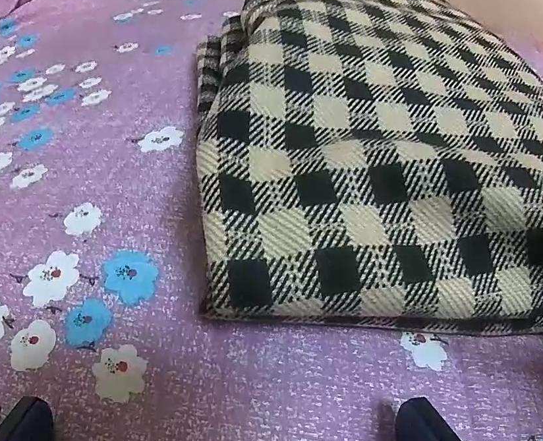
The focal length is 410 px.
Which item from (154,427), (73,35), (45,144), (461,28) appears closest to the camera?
(154,427)

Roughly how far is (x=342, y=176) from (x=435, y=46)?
0.429ft

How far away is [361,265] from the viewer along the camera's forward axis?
0.380ft

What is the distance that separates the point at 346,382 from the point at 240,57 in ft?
0.439

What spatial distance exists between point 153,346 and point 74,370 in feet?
0.093

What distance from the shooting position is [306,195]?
127mm

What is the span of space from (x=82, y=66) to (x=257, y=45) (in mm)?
207

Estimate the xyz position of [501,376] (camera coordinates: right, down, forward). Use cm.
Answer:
(8.7, 5.3, 12.4)

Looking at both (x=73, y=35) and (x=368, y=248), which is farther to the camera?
(x=73, y=35)

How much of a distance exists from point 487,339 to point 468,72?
140 millimetres

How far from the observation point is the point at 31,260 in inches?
5.78

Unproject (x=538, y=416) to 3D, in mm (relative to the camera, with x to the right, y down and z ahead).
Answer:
(101, 65, 111)

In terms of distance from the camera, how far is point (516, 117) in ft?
0.529

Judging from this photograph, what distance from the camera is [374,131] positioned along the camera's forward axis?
154mm

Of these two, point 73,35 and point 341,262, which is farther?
point 73,35

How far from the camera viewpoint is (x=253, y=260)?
115 millimetres

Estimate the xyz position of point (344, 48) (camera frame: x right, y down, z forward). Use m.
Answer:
(0.036, -0.083, 0.180)

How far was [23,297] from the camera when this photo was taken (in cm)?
13.2

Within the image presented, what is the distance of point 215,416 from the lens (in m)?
0.109

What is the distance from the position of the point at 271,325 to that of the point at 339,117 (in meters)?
0.085

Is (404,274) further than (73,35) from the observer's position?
No

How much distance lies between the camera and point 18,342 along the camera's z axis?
118 mm

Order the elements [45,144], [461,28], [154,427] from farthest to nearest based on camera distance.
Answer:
[461,28] → [45,144] → [154,427]
